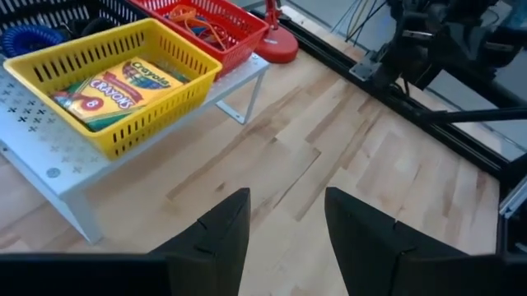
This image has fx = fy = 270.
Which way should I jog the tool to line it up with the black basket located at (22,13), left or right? Left.
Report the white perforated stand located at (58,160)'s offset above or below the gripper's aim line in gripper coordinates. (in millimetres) Down: 34 millimetres.
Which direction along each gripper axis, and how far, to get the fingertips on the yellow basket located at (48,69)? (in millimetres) Left: 210 millimetres / up: 43 millimetres / forward: 155 millimetres.
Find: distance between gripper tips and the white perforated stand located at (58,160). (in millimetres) Around 233 millimetres.
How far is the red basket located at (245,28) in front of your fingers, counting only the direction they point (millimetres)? Around 322 millimetres.
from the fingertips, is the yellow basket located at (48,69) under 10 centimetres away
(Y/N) N.
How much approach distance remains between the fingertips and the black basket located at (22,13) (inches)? Around 9.0 inches.
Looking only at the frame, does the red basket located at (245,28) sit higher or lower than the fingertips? Higher.
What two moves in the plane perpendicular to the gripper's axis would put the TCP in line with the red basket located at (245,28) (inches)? Left: 1.6 inches / up: 3.6 inches.
